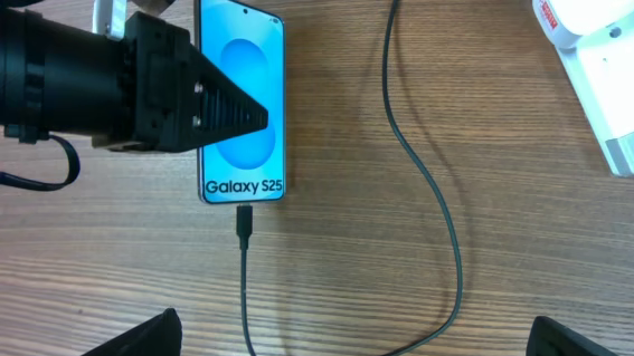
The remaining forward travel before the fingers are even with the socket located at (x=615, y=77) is 7.4 in.
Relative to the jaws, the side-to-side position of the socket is 7.0 in right.
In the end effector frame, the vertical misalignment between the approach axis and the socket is 1.8 in up.
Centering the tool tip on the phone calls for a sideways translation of 3.3 in left.
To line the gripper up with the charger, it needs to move 3.5 in left.
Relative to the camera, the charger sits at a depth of 11.6 in.
